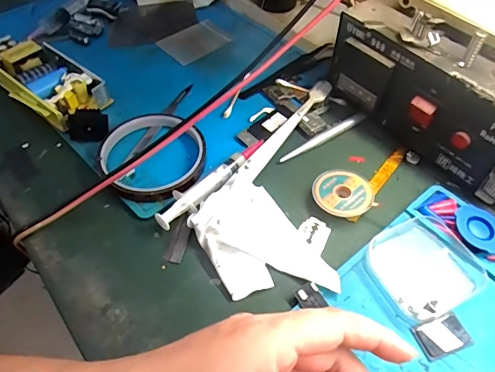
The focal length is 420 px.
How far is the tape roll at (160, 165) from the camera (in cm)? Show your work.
Edge pixels: (97, 157), (205, 157)
True size across the line of sight ≈ 8.8 cm
Apparent size = 205 - 97 = 108 px
Distance = focal length × true size / apparent size = 420 × 8.8 / 108 = 34.2 cm
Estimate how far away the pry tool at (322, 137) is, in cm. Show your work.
Edge pixels: (279, 162), (365, 115)
True size across the line of sight ≈ 8.6 cm
Apparent size = √((365 - 279)² + (162 - 115)²) = 98 px
Distance = focal length × true size / apparent size = 420 × 8.6 / 98 = 36.9 cm
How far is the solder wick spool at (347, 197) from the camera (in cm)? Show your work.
Edge pixels: (312, 195), (374, 195)
True size across the line of sight ≈ 4.8 cm
Apparent size = 374 - 312 = 62 px
Distance = focal length × true size / apparent size = 420 × 4.8 / 62 = 32.5 cm
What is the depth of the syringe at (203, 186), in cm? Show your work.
Edge pixels: (157, 223), (262, 143)
True size across the line of sight ≈ 10.4 cm
Apparent size = √((262 - 157)² + (223 - 143)²) = 132 px
Distance = focal length × true size / apparent size = 420 × 10.4 / 132 = 33.1 cm
